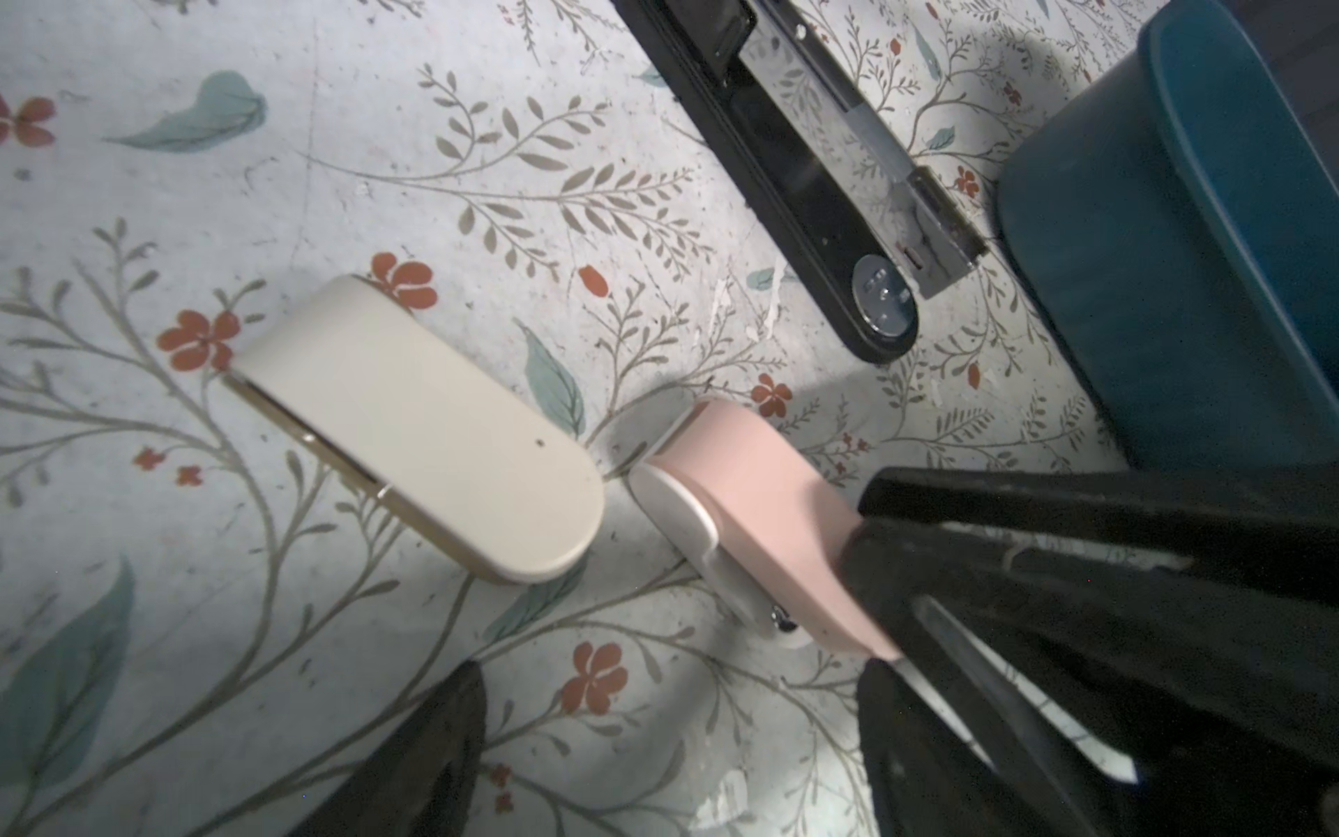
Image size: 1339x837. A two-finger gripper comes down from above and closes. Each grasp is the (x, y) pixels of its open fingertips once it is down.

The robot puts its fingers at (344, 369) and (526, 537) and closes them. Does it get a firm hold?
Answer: No

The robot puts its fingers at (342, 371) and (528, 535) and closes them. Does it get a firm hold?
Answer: No

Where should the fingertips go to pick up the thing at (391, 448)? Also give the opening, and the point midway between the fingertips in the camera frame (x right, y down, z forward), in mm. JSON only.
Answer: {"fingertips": [[344, 564], [515, 368]], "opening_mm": 47, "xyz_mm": [-47, 7, 96]}

